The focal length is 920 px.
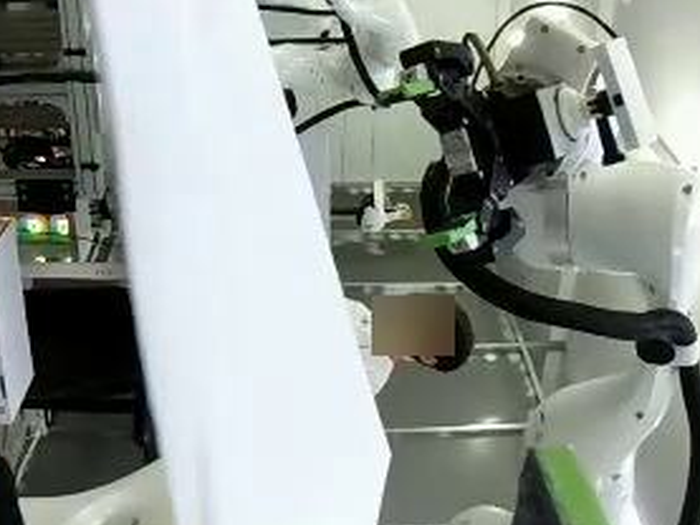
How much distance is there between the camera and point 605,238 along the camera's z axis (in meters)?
0.719

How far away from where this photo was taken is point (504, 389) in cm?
501.2

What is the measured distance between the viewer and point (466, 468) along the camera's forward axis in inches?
177.11

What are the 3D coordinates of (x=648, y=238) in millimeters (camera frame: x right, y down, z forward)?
(240, -16, 709)

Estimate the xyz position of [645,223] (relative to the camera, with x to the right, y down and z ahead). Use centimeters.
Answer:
(23.7, -2.8, 70.6)

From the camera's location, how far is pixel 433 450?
461.3cm

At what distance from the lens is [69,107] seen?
2088 millimetres

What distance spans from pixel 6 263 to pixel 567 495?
2.248 meters

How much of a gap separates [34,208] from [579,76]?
1.875m

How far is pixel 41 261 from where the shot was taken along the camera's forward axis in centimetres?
278.2

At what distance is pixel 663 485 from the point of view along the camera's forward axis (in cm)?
347.3

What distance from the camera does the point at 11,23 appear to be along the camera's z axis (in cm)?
244.3

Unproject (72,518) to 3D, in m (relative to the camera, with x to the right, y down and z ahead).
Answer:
(-0.252, 0.242, 0.798)

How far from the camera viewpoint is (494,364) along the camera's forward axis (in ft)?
16.999
